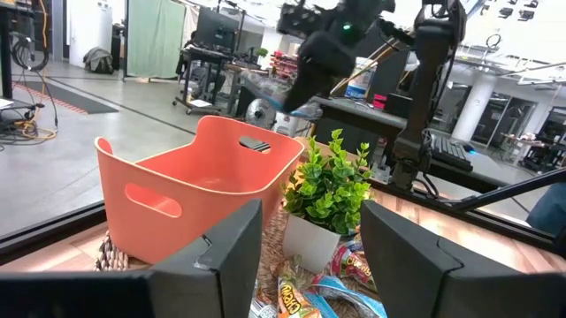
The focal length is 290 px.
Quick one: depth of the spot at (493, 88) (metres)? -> Approx. 3.8 m.
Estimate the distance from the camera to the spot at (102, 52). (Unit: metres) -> Approx. 3.9 m.
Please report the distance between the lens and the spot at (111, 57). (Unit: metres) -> Approx. 4.0 m.
